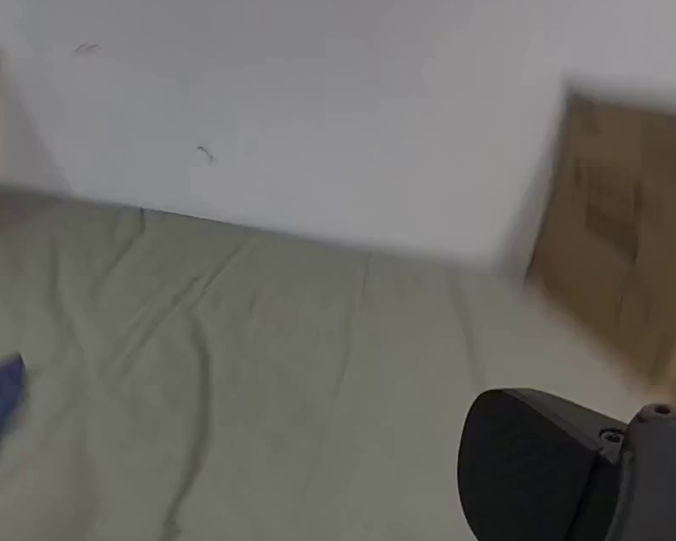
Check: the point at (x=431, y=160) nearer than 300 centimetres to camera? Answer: Yes.
